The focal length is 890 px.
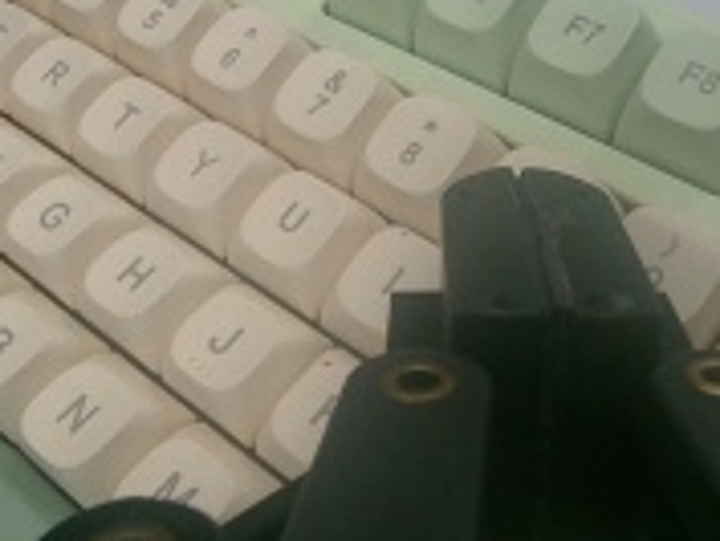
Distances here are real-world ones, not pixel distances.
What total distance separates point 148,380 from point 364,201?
39 millimetres

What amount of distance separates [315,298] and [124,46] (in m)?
0.06

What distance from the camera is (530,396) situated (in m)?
0.08

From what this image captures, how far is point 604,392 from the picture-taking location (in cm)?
7.6

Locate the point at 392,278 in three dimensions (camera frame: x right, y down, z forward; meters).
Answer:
(0.005, 0.001, 0.118)

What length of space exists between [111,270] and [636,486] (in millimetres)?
82

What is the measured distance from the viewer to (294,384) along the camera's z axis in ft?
0.38

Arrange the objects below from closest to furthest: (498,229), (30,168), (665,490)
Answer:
(665,490)
(498,229)
(30,168)

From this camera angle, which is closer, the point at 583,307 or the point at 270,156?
the point at 583,307

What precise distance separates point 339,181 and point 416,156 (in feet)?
0.05

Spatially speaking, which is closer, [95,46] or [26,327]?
[26,327]

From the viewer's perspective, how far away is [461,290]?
81 mm

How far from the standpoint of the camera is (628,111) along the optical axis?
120mm

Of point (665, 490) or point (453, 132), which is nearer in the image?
point (665, 490)

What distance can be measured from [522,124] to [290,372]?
5.0cm

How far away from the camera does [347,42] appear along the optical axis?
148 millimetres

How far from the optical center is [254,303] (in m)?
0.12

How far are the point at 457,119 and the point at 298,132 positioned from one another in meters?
0.02

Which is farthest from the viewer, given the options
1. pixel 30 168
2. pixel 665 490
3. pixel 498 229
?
pixel 30 168

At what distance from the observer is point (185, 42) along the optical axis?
14.9 centimetres

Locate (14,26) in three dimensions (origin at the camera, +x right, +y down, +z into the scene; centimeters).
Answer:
(-6.1, -4.4, 16.4)

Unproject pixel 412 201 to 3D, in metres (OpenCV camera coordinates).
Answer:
(0.008, -0.010, 0.123)

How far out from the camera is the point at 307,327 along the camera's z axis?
0.12 metres
